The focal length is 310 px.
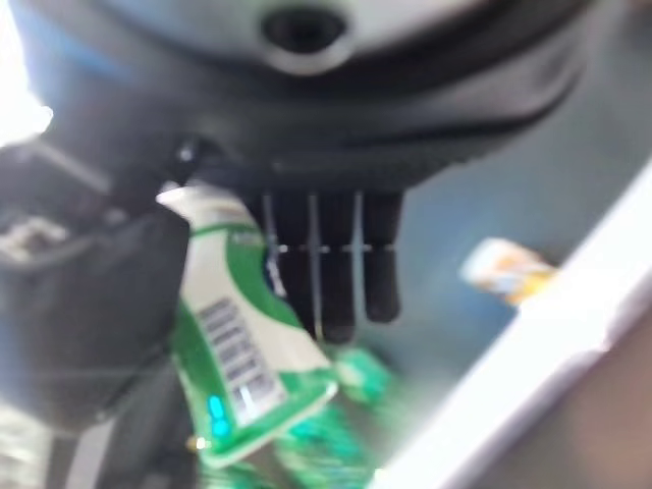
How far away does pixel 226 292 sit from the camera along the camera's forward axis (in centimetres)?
7.9

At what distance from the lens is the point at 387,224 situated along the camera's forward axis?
0.394 feet

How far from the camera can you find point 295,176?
0.079m

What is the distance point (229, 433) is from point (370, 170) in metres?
0.071

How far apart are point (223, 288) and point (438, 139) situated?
6.1 cm

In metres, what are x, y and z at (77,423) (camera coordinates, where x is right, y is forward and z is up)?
(-0.050, 0.062, -0.034)

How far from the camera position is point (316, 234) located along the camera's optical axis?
123 mm

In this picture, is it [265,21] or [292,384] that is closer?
[265,21]

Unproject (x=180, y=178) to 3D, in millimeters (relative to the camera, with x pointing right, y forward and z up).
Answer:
(-32, 69, 17)

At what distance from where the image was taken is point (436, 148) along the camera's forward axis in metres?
0.066

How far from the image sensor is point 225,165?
70 mm

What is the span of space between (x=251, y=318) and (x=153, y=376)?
0.093 feet

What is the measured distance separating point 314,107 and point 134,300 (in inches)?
1.97

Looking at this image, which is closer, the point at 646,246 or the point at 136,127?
the point at 136,127

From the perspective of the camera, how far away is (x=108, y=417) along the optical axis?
6.8 centimetres

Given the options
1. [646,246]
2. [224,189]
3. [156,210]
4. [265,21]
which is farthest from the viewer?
[646,246]

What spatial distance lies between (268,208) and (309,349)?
5.4cm

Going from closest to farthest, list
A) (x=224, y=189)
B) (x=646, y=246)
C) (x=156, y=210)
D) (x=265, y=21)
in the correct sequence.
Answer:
(x=265, y=21) → (x=156, y=210) → (x=224, y=189) → (x=646, y=246)

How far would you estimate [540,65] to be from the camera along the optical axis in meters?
0.048

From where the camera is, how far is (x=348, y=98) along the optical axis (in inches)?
2.01

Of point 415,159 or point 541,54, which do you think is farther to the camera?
point 415,159

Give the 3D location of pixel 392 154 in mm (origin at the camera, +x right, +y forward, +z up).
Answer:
(15, 68, 22)

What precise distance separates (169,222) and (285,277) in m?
0.053
